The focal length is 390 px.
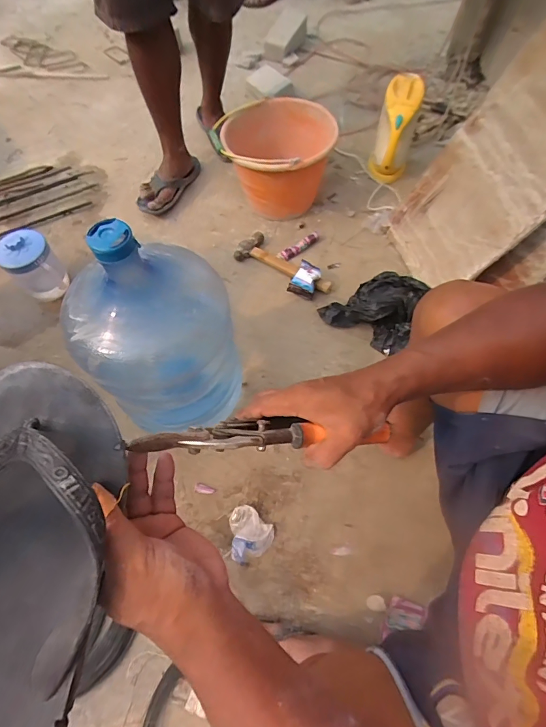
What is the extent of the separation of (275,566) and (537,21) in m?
1.806

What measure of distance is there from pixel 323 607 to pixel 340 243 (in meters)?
0.914

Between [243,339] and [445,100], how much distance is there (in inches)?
48.57

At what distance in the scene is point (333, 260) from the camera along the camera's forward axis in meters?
1.116

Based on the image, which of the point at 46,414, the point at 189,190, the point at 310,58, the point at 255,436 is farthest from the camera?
the point at 310,58

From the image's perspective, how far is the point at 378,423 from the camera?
33.5 centimetres

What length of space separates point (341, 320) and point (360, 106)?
1.002 m

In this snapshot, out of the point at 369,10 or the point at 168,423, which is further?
the point at 369,10

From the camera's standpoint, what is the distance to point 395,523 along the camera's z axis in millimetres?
815

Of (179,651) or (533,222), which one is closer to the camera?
(179,651)

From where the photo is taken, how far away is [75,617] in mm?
224

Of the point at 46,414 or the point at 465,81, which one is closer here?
the point at 46,414

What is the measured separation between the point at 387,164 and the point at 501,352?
3.420ft

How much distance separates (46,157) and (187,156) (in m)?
0.589

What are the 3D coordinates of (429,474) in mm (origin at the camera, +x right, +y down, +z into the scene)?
(337, 239, 848)

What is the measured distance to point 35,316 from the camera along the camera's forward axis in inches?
43.66

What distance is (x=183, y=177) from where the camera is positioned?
50.39 inches

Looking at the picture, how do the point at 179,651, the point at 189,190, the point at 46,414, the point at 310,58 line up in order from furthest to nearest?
the point at 310,58
the point at 189,190
the point at 46,414
the point at 179,651

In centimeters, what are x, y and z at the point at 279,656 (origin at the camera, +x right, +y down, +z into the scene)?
(0.4, 19.1, 25.5)

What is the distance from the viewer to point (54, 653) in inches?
8.66

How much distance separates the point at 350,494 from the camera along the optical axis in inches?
33.08

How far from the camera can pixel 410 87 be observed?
1.109 m

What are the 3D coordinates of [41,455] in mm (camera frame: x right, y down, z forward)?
(-133, 53, 226)
